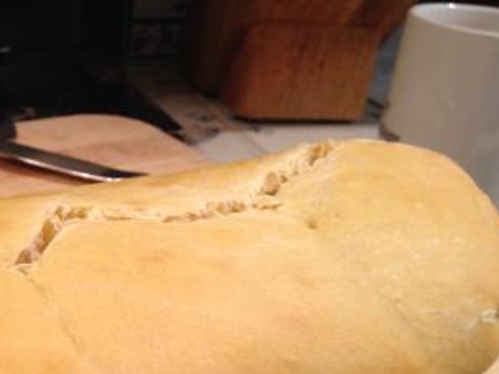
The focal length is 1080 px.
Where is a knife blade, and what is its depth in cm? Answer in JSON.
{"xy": [43, 158], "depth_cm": 50.6}
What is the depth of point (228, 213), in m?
0.39
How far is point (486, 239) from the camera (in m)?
0.40
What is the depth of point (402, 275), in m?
0.38
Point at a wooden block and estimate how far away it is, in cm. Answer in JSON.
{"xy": [300, 71], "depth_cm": 63.5}
